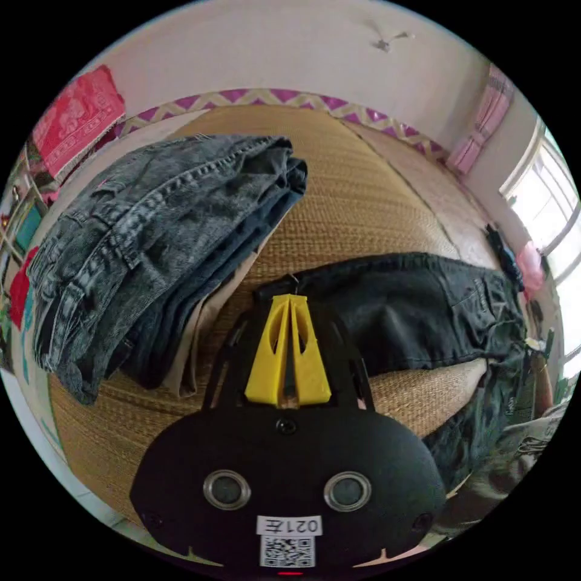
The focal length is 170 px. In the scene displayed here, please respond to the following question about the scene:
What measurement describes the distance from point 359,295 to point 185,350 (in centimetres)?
24.1

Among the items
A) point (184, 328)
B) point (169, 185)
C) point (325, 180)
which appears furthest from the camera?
point (325, 180)

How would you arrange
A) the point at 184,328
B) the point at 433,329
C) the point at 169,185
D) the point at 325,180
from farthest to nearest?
the point at 325,180 → the point at 433,329 → the point at 184,328 → the point at 169,185

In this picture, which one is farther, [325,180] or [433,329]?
[325,180]

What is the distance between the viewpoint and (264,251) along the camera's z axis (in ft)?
0.894

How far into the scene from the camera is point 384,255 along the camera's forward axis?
0.280 meters

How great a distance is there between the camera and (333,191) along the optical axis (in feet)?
1.235

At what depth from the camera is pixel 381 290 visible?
252 mm

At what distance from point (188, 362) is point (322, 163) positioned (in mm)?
605

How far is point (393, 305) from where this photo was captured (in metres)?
0.246

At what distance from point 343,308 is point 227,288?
0.159 meters

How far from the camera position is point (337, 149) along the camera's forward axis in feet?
1.719

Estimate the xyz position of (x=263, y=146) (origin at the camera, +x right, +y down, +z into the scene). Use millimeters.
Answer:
(-45, -228, 200)

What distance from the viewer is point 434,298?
0.262m

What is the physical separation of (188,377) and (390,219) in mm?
510

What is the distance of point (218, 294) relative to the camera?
0.677ft

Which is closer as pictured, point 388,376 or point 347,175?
point 388,376

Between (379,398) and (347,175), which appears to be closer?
(379,398)

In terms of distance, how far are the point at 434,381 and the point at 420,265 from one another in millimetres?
224

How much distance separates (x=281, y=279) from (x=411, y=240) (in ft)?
1.140

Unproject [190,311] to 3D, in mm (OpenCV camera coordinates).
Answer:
(-118, 18, 176)

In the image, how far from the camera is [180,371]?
0.155 m

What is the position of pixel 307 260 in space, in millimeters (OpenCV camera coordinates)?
(24, -59, 281)
